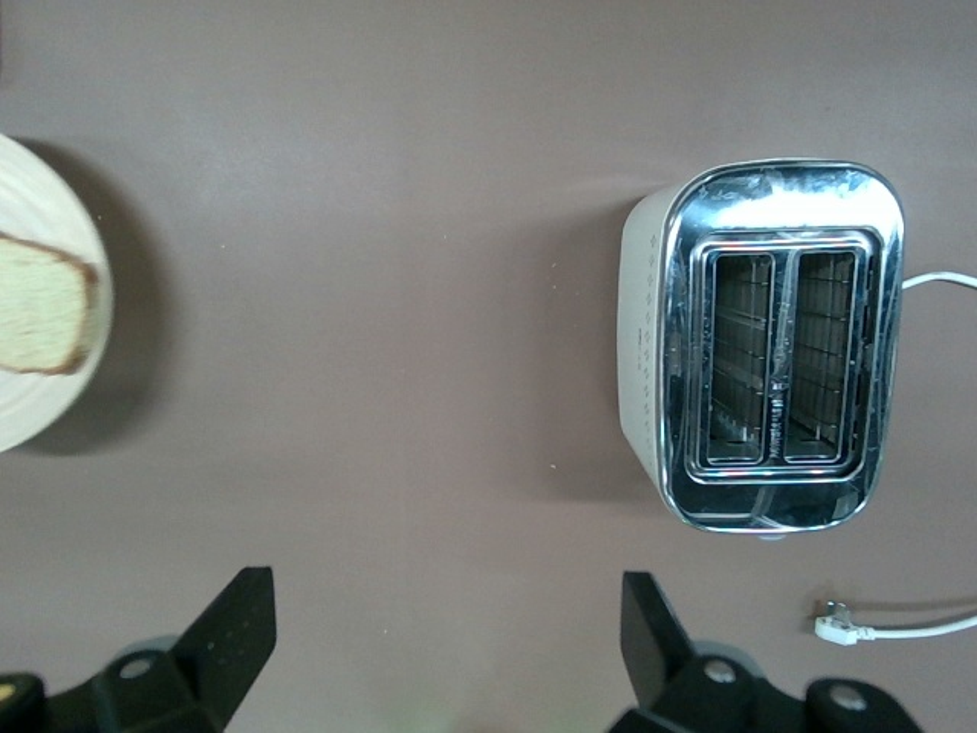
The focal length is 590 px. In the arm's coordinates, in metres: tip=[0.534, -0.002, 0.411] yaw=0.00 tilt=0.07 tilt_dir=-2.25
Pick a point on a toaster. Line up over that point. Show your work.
Toaster: at (760, 281)
Going straight down, the gripper lands at: (496, 356)
Error right in the image ≈ 0.180 m
Error up in the image ≈ 0.074 m
Image right, in the arm's axes = (cos(yaw), sin(yaw)) = (cos(0.00), sin(0.00)) = (1.000, 0.000)
Image up, in the arm's axes = (-sin(yaw), cos(yaw)) = (0.000, 1.000)
Move = error right * image right + error up * image up = 0.180 * (1.000, 0.000) + 0.074 * (0.000, 1.000) = (0.180, 0.074) m
Target = tip + move = (0.534, -0.002) + (0.180, 0.074) = (0.714, 0.072) m
Distance to move = sqrt(0.180^2 + 0.074^2) = 0.195 m
Lined up before the move (within 0.02 m)? 0.195 >= 0.02, so no
